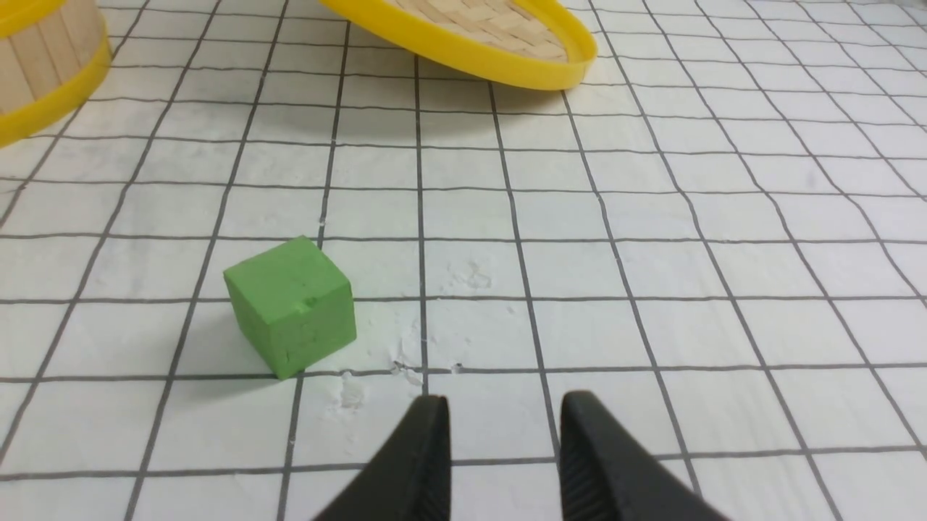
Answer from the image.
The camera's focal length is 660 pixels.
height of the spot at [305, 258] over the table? Measured up from the table, the spot at [305, 258] is at 3.5 cm.
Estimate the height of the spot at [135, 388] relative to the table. Relative to the table, the height of the spot at [135, 388] is 0.0 cm.
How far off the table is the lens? The camera is 21.0 cm above the table.
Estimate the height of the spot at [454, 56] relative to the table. The spot at [454, 56] is 4.7 cm above the table.
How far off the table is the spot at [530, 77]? Measured up from the table, the spot at [530, 77] is at 2.9 cm.
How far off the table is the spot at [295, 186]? Measured up from the table, the spot at [295, 186] is at 0.0 cm.
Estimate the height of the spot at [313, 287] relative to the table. The spot at [313, 287] is 3.4 cm above the table.
